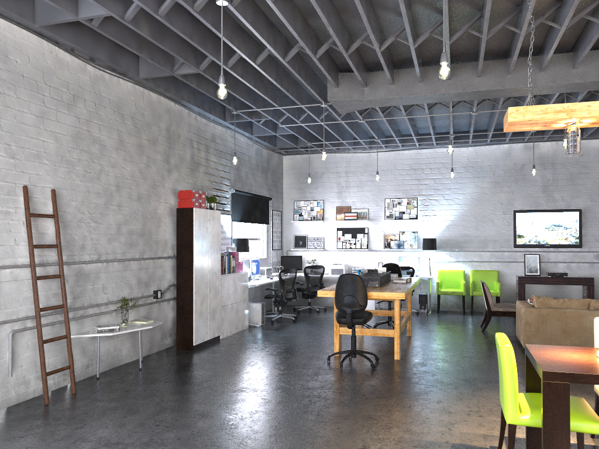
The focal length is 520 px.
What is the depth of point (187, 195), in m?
7.526
